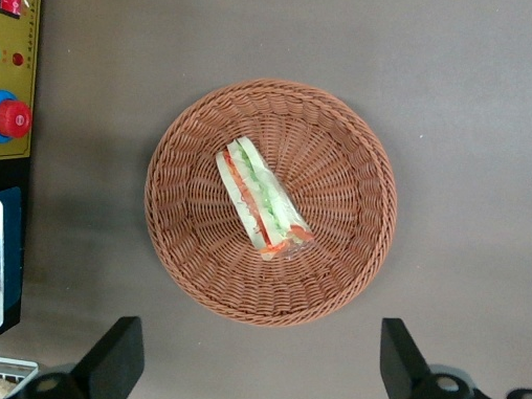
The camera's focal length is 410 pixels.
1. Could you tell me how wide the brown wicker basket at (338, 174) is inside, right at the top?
0.275 metres
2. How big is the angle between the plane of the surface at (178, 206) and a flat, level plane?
55 degrees
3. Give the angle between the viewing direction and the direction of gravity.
14 degrees
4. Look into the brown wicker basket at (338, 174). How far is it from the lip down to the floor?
0.046 metres
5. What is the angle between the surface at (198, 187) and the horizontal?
4 degrees
